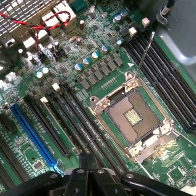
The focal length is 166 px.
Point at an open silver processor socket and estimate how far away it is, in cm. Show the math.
Location: (133, 119)
Endpoints: (109, 135), (157, 99)
Size in pixels = √((157 - 109)² + (135 - 99)²) = 60 px
True size ≈ 7.8 cm
Distance from the camera = focal length × true size / size in pixels = 166 × 7.8 / 60 = 21.6 cm
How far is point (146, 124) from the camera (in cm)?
21.0
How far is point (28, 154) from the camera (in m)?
0.212
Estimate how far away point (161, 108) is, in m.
0.212
